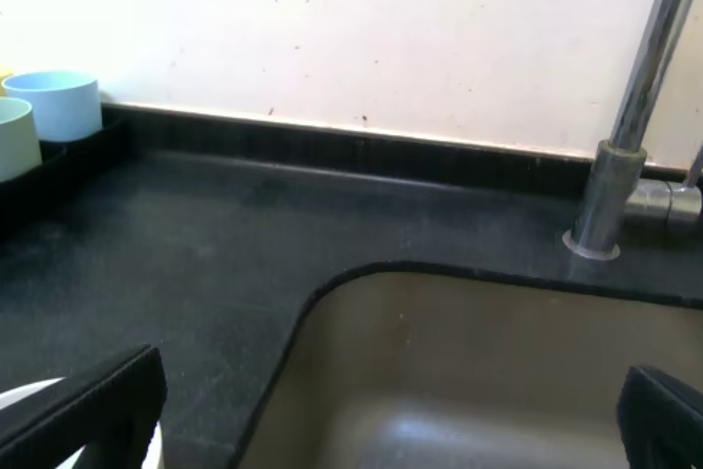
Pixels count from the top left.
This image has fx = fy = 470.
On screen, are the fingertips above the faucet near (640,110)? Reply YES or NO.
NO.
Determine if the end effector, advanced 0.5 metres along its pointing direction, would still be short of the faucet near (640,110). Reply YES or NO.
NO
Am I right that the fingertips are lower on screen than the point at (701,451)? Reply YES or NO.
NO.
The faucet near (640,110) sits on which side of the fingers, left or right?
Confirmed: right.
